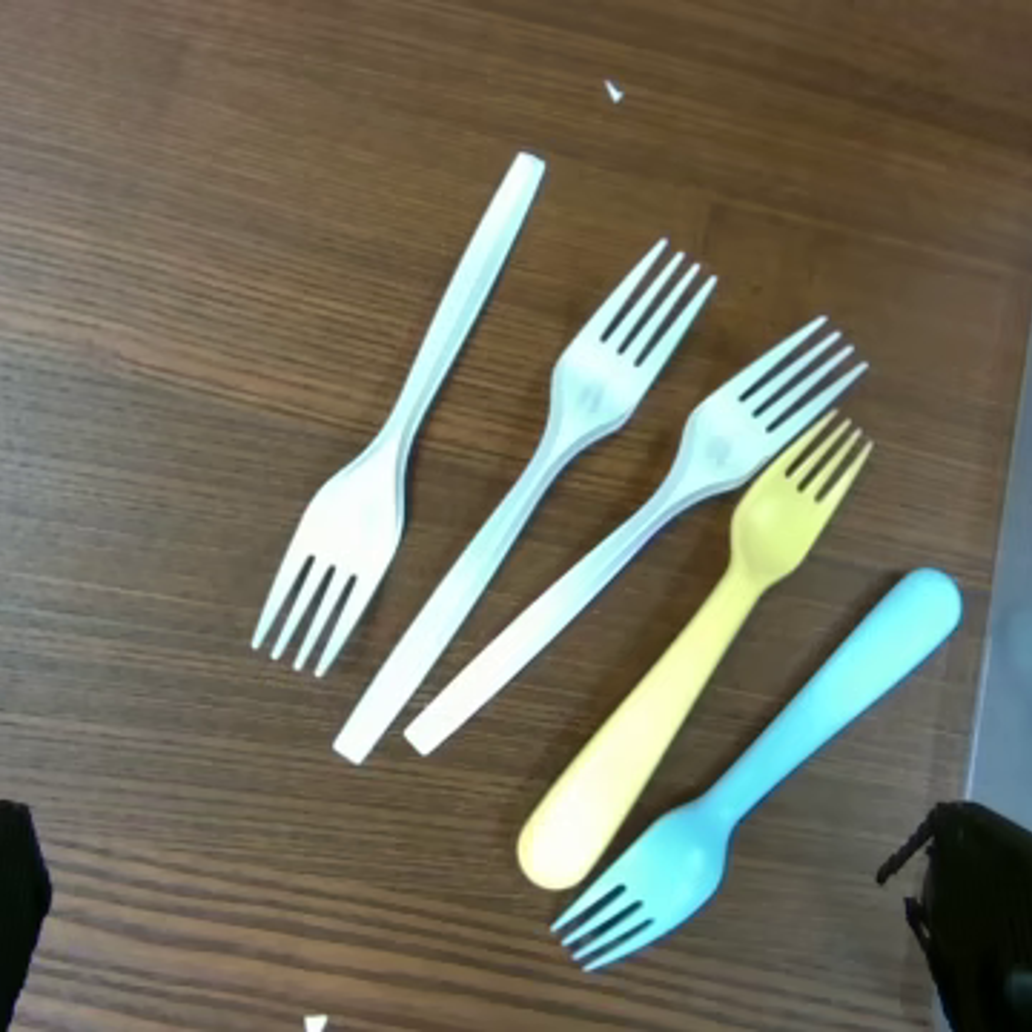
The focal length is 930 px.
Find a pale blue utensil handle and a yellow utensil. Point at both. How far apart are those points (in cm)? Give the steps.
Pale blue utensil handle: pixel (910, 620), depth ≈ 27.6 cm
Yellow utensil: pixel (795, 491), depth ≈ 27.8 cm
Offset in the image plane ≈ 5.1 cm
Depth offset = 27.8 − 27.6 = 0.2 cm
Distance = √(offset in the image plane² + depth offset²) = √(5.1² + 0.2²) = 5.1 cm
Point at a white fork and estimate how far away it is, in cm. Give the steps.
Position in the image: (612, 362)
Edge pixels: (347, 758), (683, 255)
Apparent size = √((683 − 347)² + (758 − 255)²) = 605 px
Physical size ≈ 17.9 cm
Distance from the camera = focal length × physical size ÷ apparent size = 930 × 17.9 ÷ 605 = 27.5 cm
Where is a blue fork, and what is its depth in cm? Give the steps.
Position in the image: (663, 878)
Edge pixels: (578, 962), (956, 591)
Apparent size = √((956 − 578)² + (962 − 591)²) = 530 px
Physical size ≈ 15.5 cm
Distance from the camera = focal length × physical size ÷ apparent size = 930 × 15.5 ÷ 530 = 27.2 cm
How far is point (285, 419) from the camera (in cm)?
25.9
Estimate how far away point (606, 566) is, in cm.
26.7
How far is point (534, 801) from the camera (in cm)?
25.7
